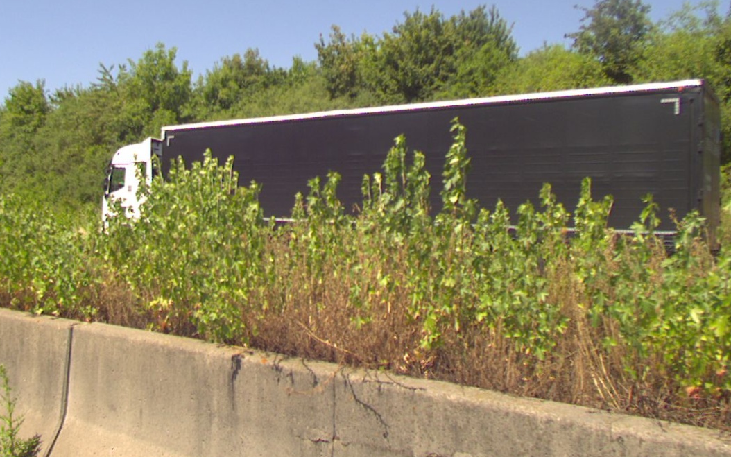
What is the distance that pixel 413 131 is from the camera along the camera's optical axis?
10.1 ft

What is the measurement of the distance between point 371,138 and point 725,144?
6739 millimetres

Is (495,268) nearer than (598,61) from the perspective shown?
Yes

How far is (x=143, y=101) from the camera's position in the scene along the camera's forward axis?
43131mm

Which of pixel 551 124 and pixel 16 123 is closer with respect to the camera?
pixel 551 124

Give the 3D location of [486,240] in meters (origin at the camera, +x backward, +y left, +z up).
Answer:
(-2.95, -0.48, -0.05)

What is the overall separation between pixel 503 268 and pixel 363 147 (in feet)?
43.5

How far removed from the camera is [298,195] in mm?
4711

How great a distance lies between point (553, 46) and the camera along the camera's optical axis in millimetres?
28817

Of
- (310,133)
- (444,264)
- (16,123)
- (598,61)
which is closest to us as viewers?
(444,264)

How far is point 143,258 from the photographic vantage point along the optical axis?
4.09 m

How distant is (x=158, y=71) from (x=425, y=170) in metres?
41.9

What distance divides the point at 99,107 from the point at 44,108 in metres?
9.87

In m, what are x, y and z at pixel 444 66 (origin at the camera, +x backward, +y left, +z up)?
(-30.97, -3.33, 6.91)

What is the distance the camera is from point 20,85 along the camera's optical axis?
48898mm

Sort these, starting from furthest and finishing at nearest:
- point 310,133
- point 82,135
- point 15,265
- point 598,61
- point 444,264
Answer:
point 82,135 > point 598,61 > point 310,133 > point 15,265 > point 444,264

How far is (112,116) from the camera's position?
137 feet

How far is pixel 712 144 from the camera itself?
12744 mm

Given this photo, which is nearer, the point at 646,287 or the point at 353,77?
the point at 646,287

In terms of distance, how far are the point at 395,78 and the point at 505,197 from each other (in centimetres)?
2948

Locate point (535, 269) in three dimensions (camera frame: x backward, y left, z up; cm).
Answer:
(-286, -64, -15)

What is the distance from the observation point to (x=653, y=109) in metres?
13.2

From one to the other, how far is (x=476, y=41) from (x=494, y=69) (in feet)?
10.3
